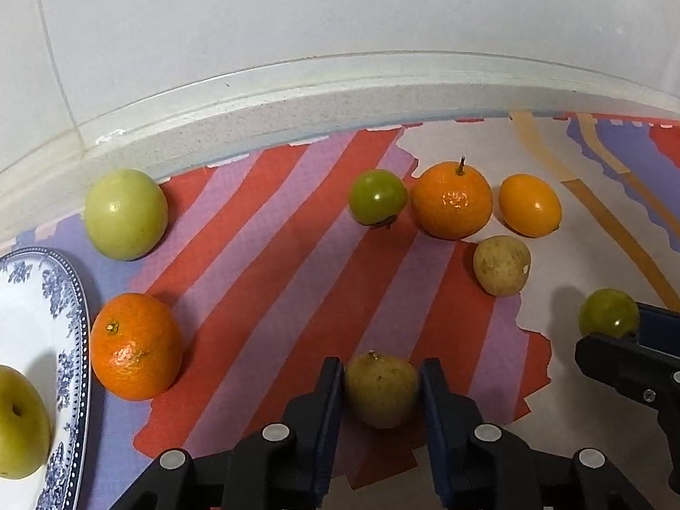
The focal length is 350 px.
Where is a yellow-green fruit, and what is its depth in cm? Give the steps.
Location: (380, 384)
Endpoints: (345, 381), (416, 401)
Span in the image = √((416 - 345)² + (401 - 381)²) = 74 px
Physical span ≈ 2.4 cm
Distance from the camera = focal length · physical span / span in the image = 350 · 2.4 / 74 = 11.4 cm
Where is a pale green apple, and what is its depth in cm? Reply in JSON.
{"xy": [125, 215], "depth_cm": 13.3}
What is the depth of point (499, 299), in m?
0.15
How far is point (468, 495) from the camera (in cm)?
6.5
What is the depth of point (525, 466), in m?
0.06
